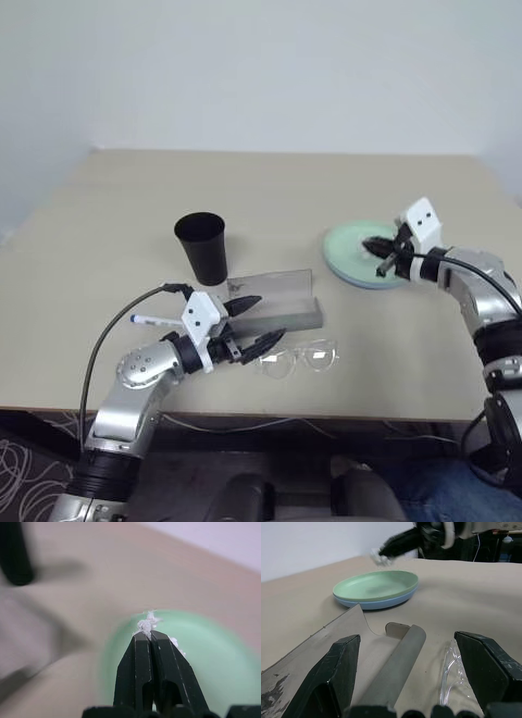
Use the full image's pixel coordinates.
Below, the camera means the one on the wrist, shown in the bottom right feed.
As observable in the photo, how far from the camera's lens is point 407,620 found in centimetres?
26.3

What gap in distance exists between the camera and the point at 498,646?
0.073 m

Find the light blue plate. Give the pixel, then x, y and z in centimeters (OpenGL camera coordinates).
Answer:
(369, 604), at (-3.9, 2.9, -29.2)

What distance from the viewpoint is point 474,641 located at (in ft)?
0.266

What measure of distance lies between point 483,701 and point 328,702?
0.068m

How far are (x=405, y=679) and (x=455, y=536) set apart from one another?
9.22 inches

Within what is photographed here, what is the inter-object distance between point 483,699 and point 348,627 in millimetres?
179

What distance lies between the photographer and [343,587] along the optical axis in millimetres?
394

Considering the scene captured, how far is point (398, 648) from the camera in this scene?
0.169m

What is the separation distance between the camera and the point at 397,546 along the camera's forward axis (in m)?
0.262

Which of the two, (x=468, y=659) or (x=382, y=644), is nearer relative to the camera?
(x=468, y=659)

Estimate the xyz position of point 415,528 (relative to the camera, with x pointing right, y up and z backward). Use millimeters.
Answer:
(38, 148, -255)

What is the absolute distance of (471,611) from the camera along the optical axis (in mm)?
275

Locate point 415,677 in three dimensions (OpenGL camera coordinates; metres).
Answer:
(0.025, -0.060, -0.168)

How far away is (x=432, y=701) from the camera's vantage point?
14.4cm

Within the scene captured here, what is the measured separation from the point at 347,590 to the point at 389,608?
144 mm

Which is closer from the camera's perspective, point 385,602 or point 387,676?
point 387,676

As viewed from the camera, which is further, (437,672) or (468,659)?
(437,672)
